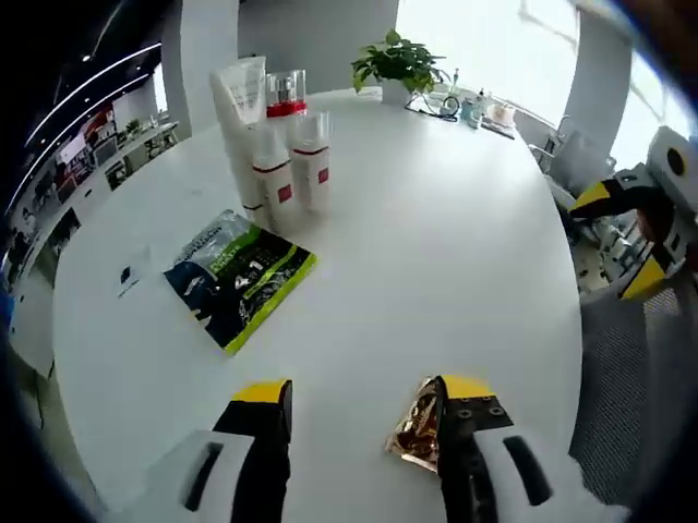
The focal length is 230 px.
Measured from the camera, the point at x=414, y=432 is 5.0 in away.
The depth of the point at x=539, y=388 is 5.4 in.
The range offset of the point at x=289, y=267 beyond the point at x=373, y=379 is 2.0 in.
Between the point at x=193, y=144 and the point at x=437, y=345, the one more in the foreground is the point at x=437, y=345.
